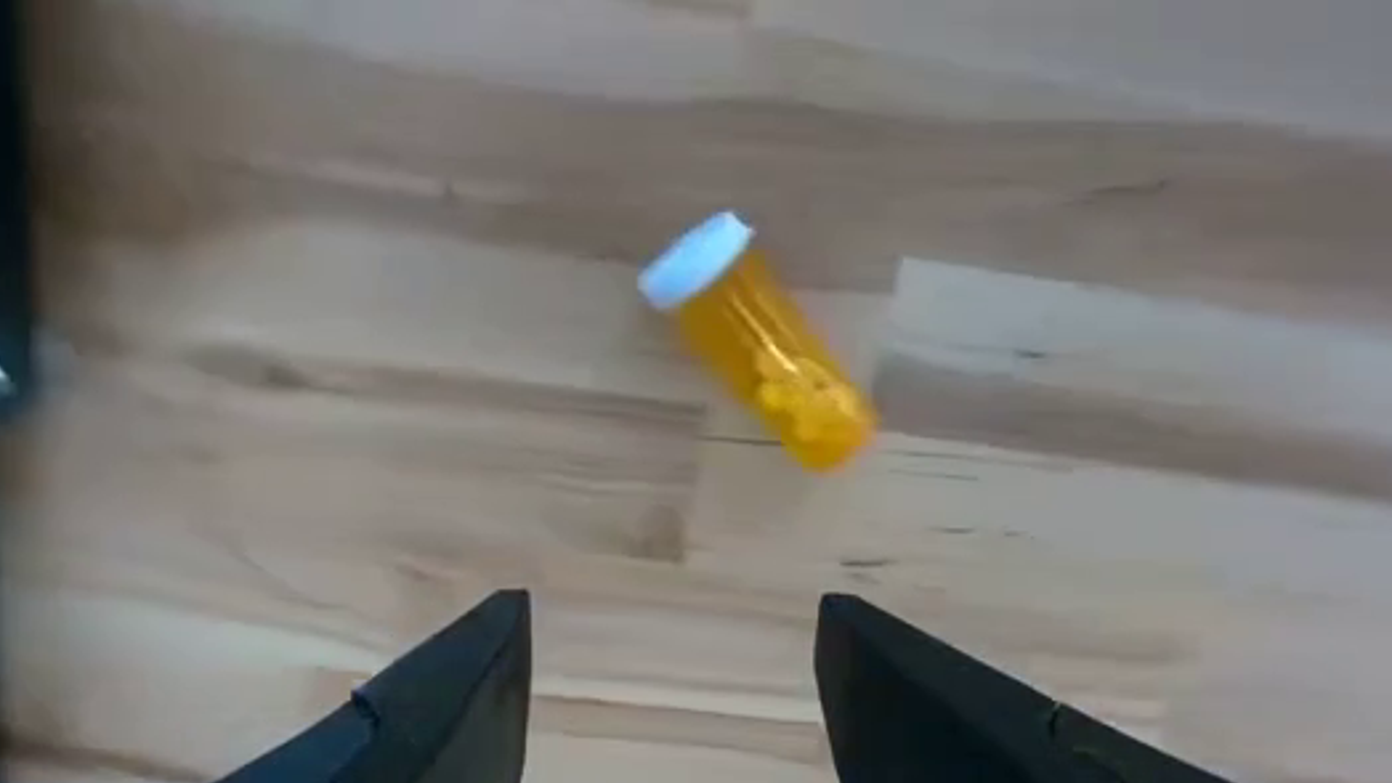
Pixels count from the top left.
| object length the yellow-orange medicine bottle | 7 centimeters |
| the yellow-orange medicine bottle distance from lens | 20 centimeters |
